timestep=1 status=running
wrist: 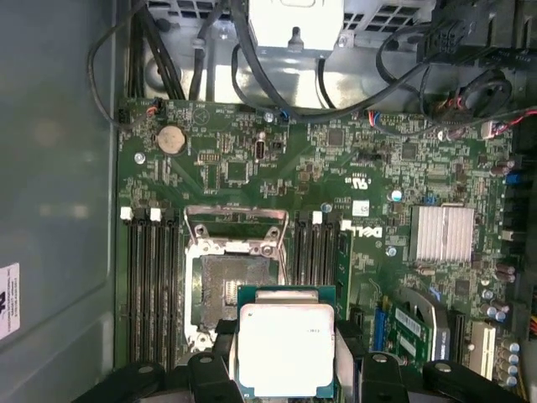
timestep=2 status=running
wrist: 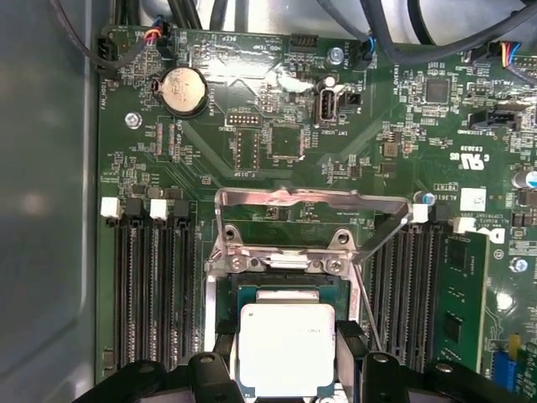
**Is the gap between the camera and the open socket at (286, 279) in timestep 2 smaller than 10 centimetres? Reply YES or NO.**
NO

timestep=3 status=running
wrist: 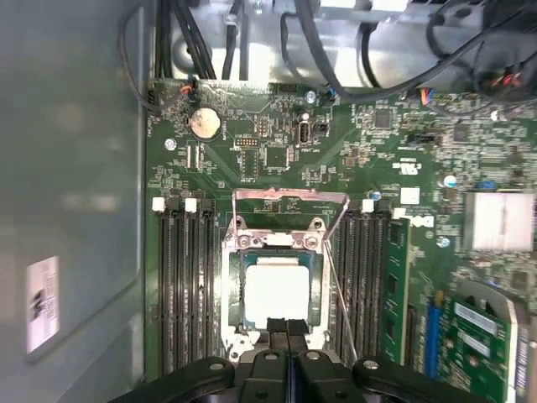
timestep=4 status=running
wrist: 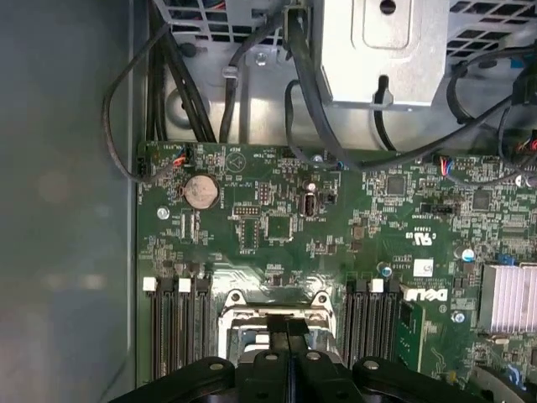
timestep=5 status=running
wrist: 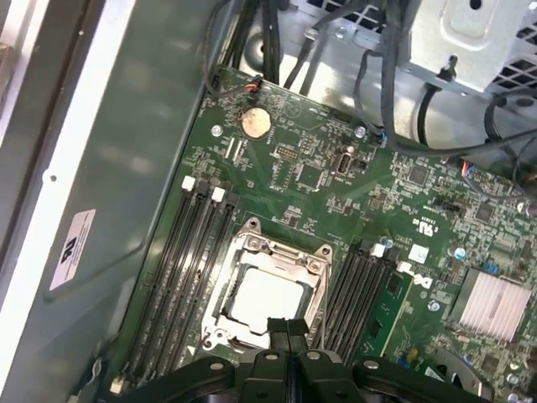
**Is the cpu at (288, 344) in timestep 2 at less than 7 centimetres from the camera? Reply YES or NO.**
NO

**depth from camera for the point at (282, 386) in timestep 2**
About 14.5 centimetres.

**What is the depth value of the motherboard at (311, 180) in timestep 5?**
Depth: 24.0 centimetres.

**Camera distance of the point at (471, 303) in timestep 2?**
I'd say 14.2 centimetres.

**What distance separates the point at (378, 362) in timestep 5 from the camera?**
Approximately 10.7 centimetres.

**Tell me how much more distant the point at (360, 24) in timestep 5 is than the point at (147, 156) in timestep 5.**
It's 6.4 centimetres deeper.

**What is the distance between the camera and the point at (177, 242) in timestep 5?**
23.6 centimetres or so.

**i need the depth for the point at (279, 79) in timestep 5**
That's 24.8 centimetres.

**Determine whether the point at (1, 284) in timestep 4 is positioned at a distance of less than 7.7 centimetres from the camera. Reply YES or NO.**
NO

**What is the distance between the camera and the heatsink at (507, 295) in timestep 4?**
Close to 21.3 centimetres.

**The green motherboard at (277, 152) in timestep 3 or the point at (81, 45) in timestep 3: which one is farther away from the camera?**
The more distant is the green motherboard at (277, 152) in timestep 3.

